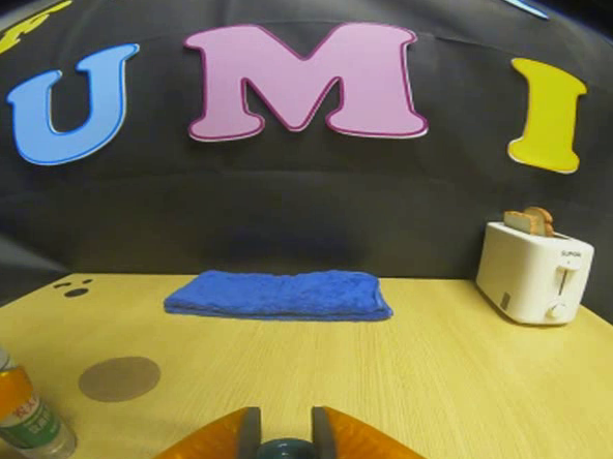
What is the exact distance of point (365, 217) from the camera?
0.60 metres

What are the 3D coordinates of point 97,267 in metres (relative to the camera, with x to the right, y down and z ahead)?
(-0.487, 0.079, 0.662)

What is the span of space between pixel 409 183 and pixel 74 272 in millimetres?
784

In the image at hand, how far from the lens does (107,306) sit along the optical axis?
502 mm

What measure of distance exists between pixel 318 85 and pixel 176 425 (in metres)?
0.58

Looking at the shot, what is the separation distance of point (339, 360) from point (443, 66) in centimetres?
57.8

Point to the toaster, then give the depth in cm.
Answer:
(531,272), 40.8 cm

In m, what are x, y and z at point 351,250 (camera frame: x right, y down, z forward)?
(0.086, 0.045, 0.630)

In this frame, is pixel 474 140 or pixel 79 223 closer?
pixel 474 140

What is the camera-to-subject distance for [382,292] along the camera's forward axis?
588 mm

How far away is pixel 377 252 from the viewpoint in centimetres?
63.0

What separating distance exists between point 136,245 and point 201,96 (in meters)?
0.37

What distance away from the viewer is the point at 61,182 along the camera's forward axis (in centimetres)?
57.1

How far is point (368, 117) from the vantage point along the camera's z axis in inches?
21.18

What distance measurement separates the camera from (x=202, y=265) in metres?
0.65

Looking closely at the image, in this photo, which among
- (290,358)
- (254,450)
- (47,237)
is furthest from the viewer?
(47,237)

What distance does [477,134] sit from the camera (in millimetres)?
531

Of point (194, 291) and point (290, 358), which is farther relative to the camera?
point (194, 291)
